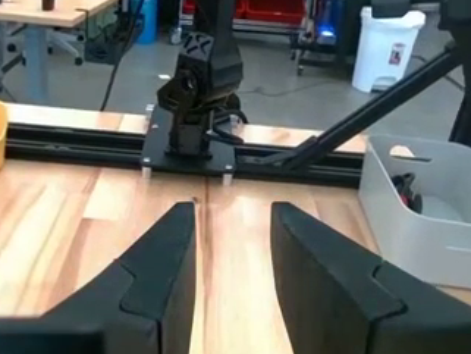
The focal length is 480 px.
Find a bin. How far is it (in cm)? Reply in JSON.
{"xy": [389, 34], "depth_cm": 336.3}
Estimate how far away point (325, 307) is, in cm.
7.4
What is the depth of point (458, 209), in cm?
59.6
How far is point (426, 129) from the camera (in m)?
2.81
